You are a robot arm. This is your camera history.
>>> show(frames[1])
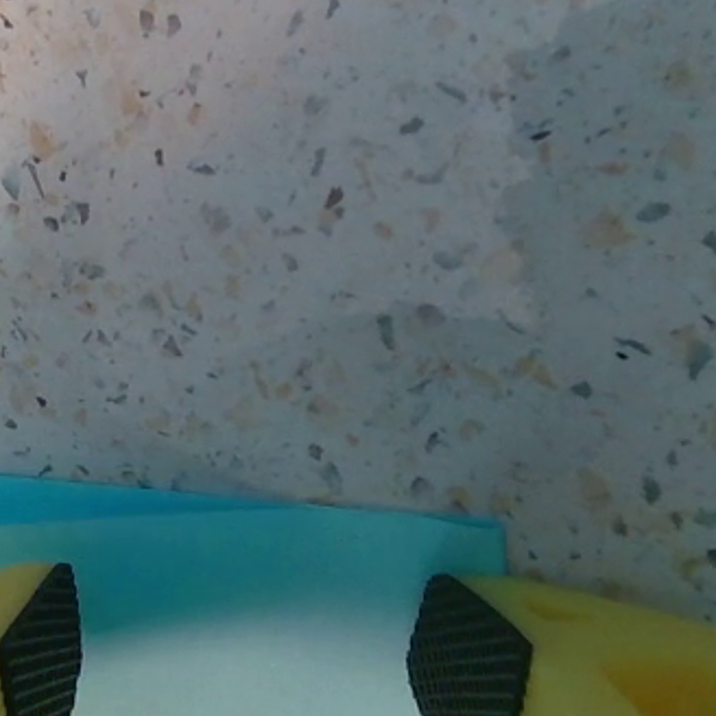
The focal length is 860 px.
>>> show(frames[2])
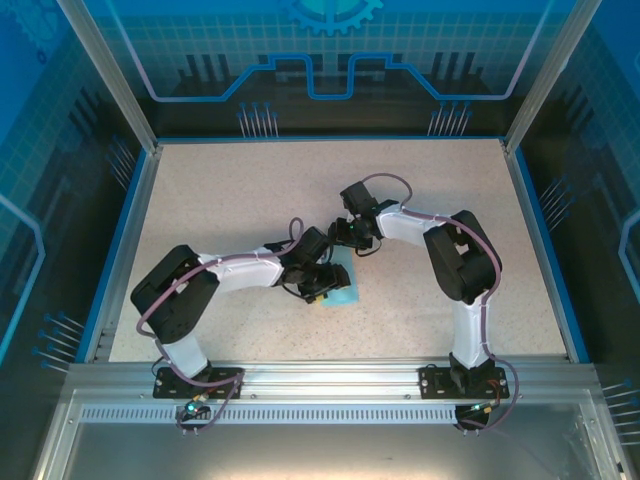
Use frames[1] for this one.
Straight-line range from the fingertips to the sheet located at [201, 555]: 1.2 centimetres.
